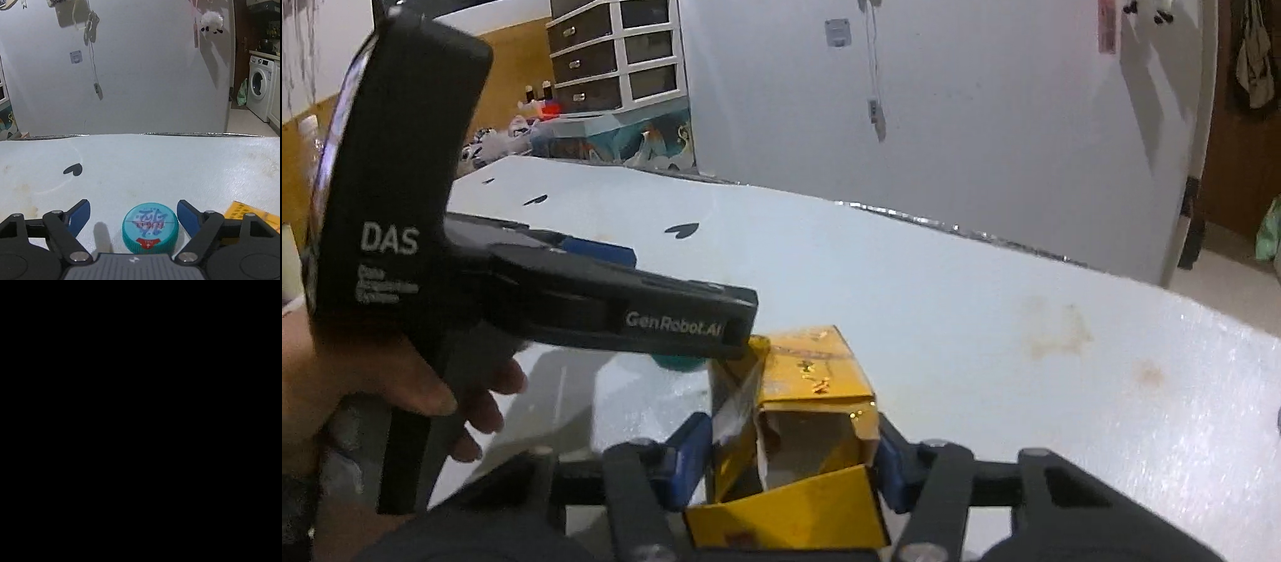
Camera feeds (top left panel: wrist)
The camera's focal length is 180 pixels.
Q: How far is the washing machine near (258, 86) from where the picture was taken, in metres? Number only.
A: 2.044
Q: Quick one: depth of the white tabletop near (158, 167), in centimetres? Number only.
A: 22.8
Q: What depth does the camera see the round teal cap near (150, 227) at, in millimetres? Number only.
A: 136
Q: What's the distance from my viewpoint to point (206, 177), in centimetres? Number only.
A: 20.6
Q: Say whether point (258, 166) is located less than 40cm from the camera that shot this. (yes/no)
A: yes
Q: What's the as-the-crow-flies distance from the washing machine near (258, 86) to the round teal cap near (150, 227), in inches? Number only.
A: 103.4
